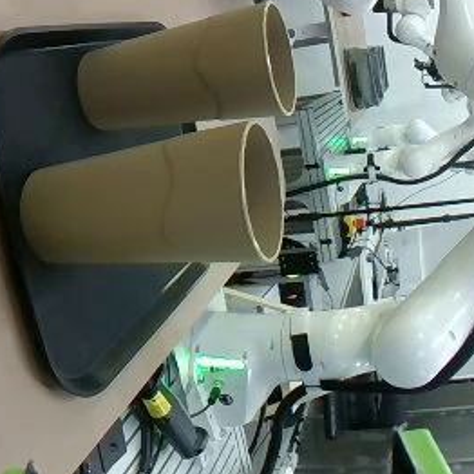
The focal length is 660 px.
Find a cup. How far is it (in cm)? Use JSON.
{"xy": [219, 66], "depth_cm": 45.3}
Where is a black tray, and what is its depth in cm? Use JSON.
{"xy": [89, 315], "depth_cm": 48.8}
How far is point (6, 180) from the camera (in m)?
0.396
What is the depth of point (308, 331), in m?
0.928
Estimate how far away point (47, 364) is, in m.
0.411
